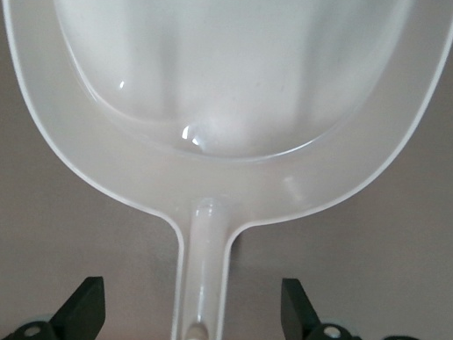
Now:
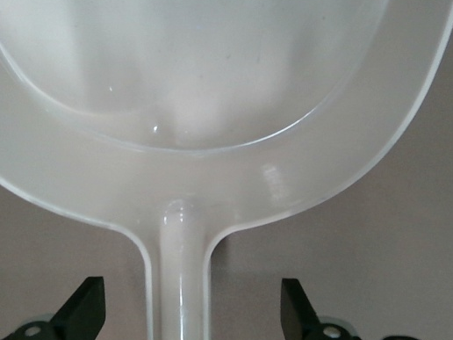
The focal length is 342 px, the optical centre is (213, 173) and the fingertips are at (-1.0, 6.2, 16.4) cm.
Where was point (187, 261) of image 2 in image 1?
[211, 248]
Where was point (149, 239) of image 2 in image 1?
[183, 226]
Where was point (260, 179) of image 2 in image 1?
[276, 186]
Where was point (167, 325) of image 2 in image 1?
[188, 300]
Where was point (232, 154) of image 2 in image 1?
[254, 164]
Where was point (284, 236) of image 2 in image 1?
[290, 238]
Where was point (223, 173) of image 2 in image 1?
[245, 180]
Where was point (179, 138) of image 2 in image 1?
[210, 147]
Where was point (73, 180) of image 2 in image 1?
[125, 174]
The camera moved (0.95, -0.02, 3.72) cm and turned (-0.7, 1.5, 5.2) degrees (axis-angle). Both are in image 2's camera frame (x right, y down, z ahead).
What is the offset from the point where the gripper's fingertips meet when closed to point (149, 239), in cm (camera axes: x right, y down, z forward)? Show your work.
Same point in image 1: (183, 226)
Lens distortion: small
Corrected for the turn = (183, 226) rotated by (0.7, -1.5, -5.2) degrees = (179, 225)
Parallax in x = 179 - 149 = 30 px
Pixels from centre = 179 - 213 = -34 px
Depth = (focal length * move right - pixels from centre * move ahead) / parallax = (342 * 0.95 - (-34) * 3.72) / 30 = (324.9 - (-126.48)) / 30 = 451.38 / 30 = 15.0 cm
Right of the camera = (x - centre x) * depth / focal length = (149 - 213) * 15.0 / 342 = -2.8 cm
Down from the camera = (y - centre y) * depth / focal length = (239 - 173) * 15.0 / 342 = 2.9 cm
Offset = (right, down, depth) - fingertips = (-2.8, 2.9, 15.0) - (-1.0, 6.2, 16.4) = (-1.8, -3.3, -1.4) cm
Would the fingertips close on that exact spot? no
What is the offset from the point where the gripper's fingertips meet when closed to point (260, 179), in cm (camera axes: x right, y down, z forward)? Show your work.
Same point in image 1: (276, 186)
Lens distortion: small
Corrected for the turn = (276, 186) rotated by (0.7, -1.5, -5.2) degrees = (268, 176)
Parallax in x = 268 - 260 = 8 px, too small to triangulate
Estimated depth ~ 17.3 cm
Right of the camera = (x - centre x) * depth / focal length = (260 - 213) * 17.3 / 342 = 2.4 cm
Down from the camera = (y - centre y) * depth / focal length = (179 - 173) * 17.3 / 342 = 0.3 cm
Offset = (right, down, depth) - fingertips = (2.4, 0.3, 17.3) - (-1.0, 6.2, 16.4) = (3.4, -5.9, 0.9) cm
Would the fingertips close on that exact spot? no
